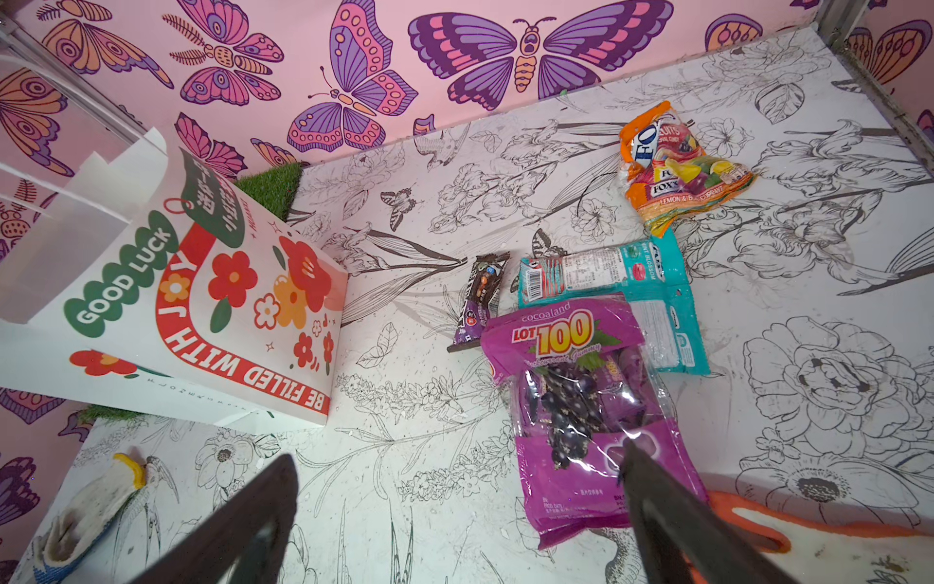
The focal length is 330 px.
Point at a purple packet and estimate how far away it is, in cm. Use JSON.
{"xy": [481, 297], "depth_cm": 38.6}
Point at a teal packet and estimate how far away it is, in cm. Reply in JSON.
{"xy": [640, 270], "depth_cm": 32.5}
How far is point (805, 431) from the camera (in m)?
0.259
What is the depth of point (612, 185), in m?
0.425
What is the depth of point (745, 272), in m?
0.325
